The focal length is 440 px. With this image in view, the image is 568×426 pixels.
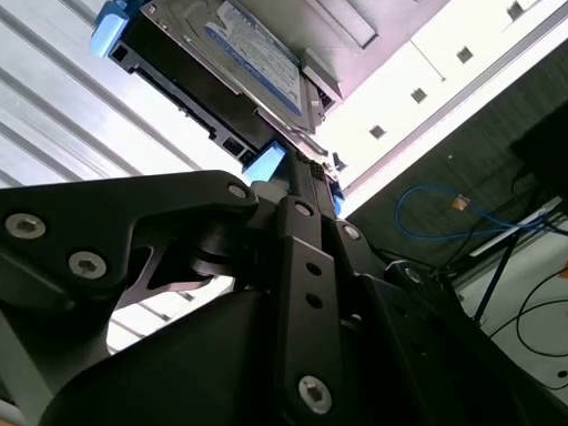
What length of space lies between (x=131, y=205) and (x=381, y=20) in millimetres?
250

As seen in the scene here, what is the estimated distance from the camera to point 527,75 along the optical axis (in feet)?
3.693

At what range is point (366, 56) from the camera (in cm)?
29.9

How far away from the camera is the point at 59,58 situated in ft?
0.999

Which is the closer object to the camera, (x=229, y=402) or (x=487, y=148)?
(x=229, y=402)

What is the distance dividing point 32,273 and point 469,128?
1.281 meters

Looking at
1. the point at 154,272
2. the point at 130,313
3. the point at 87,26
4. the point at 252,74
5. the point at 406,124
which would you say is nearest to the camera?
the point at 154,272

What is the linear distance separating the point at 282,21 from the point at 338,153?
111mm

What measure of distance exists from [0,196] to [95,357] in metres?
0.033

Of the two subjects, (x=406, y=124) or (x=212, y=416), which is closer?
(x=212, y=416)

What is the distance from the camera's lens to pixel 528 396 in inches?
3.48

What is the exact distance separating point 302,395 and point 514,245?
1306 millimetres

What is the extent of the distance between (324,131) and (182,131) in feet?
0.360

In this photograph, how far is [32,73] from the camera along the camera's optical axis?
310 millimetres

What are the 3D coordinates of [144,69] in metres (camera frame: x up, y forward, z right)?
(0.054, 0.161, -0.052)

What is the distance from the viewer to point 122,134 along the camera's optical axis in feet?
1.108

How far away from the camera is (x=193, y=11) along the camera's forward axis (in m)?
0.188

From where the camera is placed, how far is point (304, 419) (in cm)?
6.2

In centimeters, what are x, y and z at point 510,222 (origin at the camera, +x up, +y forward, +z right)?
(-2.9, 136.6, 69.5)

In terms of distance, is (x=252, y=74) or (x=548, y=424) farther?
(x=252, y=74)

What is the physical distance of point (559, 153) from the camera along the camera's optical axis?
112.4 cm

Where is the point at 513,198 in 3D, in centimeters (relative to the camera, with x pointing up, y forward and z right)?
(4.5, 132.3, 68.0)

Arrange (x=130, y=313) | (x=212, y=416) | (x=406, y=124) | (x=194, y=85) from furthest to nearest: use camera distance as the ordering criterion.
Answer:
(x=130, y=313) → (x=406, y=124) → (x=194, y=85) → (x=212, y=416)
